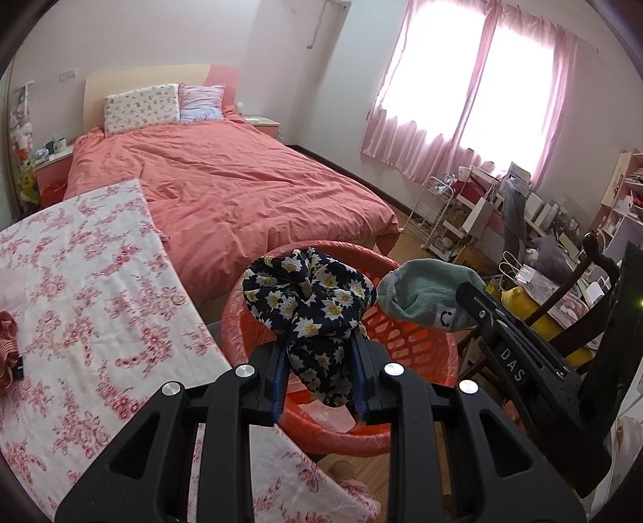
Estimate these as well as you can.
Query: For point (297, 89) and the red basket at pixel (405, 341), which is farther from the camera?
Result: That's point (297, 89).
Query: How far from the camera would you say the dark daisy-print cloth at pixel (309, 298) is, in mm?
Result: Maybe 101 millimeters.
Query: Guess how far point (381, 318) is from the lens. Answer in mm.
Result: Point (381, 318) sits about 397 millimeters away.
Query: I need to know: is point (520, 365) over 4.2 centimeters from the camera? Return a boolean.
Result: True
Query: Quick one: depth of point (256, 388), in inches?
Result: Point (256, 388) sits about 2.8 inches away.
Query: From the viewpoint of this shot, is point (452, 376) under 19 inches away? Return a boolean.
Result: True
